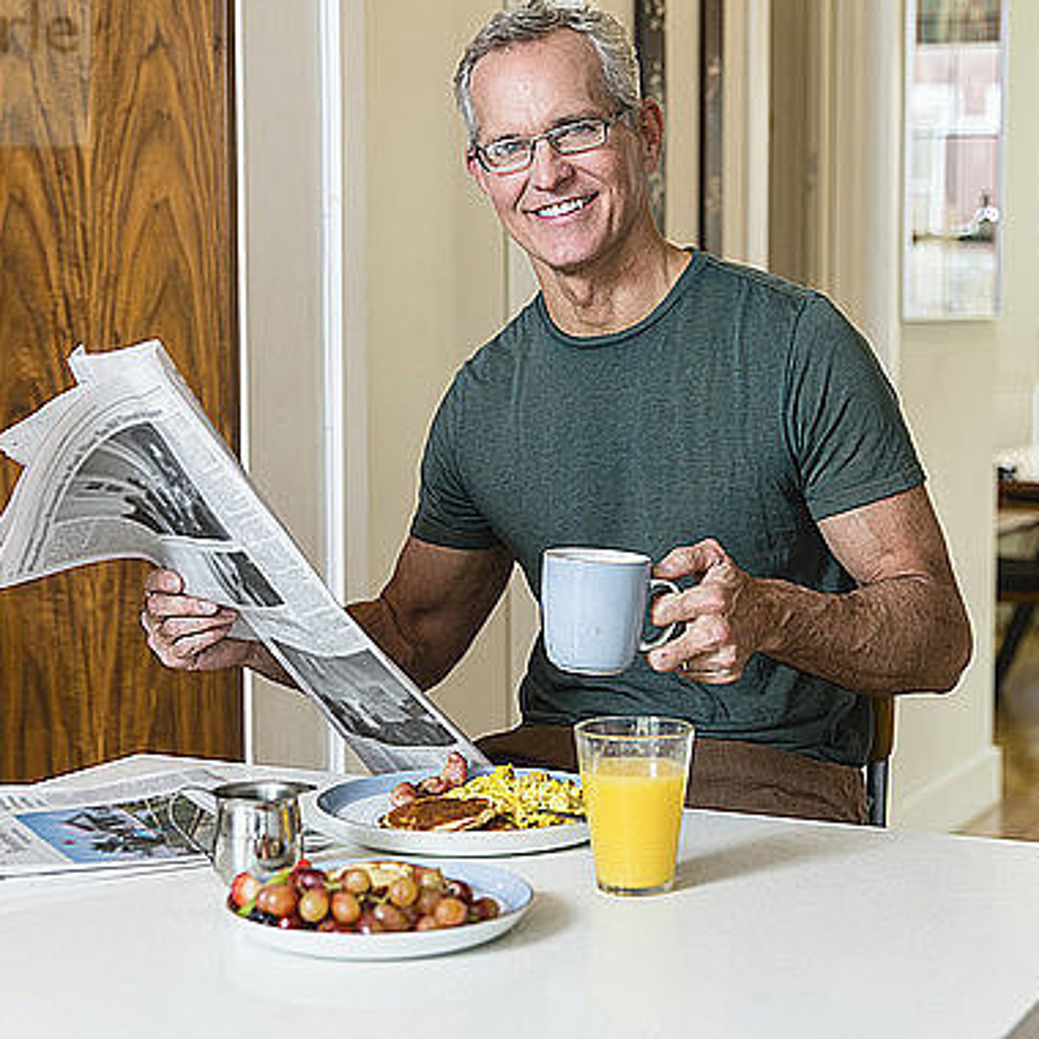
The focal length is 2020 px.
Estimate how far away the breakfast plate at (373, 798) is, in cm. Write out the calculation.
Edges: (304, 805), (588, 833)
Physical size ≈ 21.4 cm
Size in the image = √((588 − 304)² + (833 − 805)²) = 285 px
Distance = focal length × physical size / size in the image = 2020 × 21.4 / 285 = 151.7 cm
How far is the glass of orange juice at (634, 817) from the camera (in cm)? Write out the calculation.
Edges: (636, 716), (636, 896)
Physical size ≈ 12.5 cm
Size in the image = 896 − 716 = 180 px
Distance = focal length × physical size / size in the image = 2020 × 12.5 / 180 = 140.3 cm
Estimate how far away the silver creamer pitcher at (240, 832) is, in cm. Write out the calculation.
Edges: (182, 789), (314, 789)
Physical size ≈ 9.2 cm
Size in the image = 314 − 182 = 132 px
Distance = focal length × physical size / size in the image = 2020 × 9.2 / 132 = 140.8 cm
